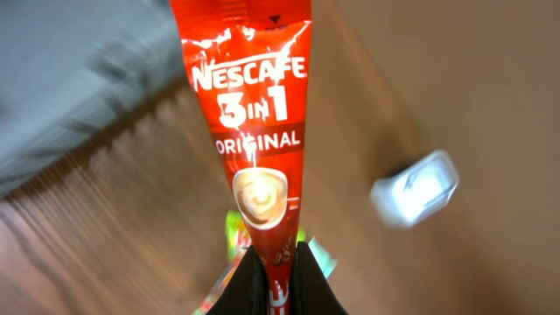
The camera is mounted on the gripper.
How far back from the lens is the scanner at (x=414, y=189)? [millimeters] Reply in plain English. 521 mm from the camera.
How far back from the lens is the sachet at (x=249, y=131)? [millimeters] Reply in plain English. 67 mm from the camera.
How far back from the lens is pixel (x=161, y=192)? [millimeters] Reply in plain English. 421 mm from the camera.
